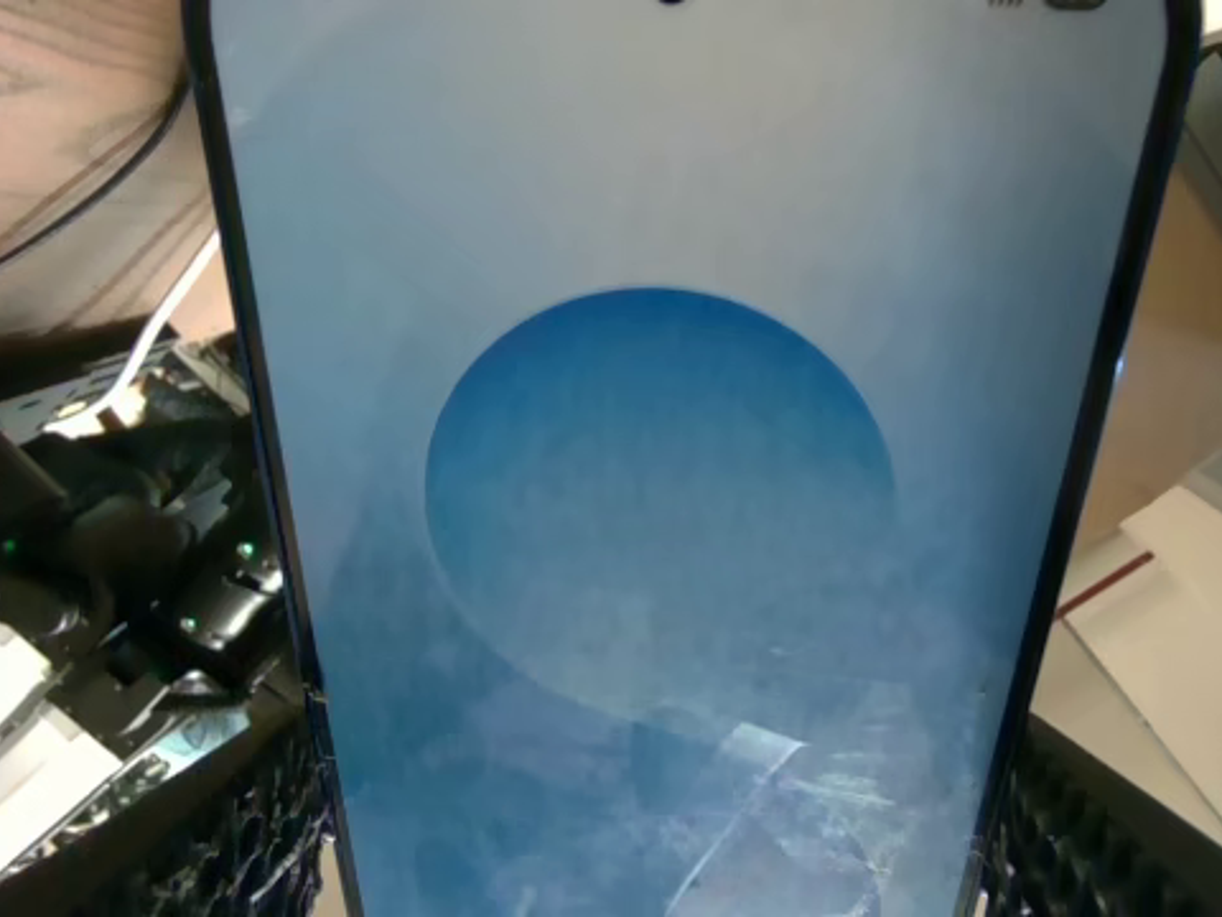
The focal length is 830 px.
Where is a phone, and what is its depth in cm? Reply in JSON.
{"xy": [686, 263], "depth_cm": 7.0}
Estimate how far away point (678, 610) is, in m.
0.08
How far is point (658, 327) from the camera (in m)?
0.07
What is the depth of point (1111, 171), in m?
0.07
